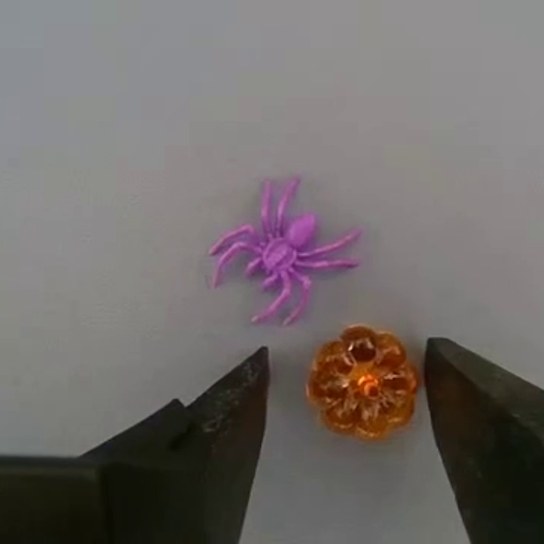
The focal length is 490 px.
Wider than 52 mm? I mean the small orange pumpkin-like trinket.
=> no
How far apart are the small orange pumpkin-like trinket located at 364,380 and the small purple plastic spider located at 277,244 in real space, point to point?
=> 34 mm
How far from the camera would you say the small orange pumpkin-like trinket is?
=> 99 mm
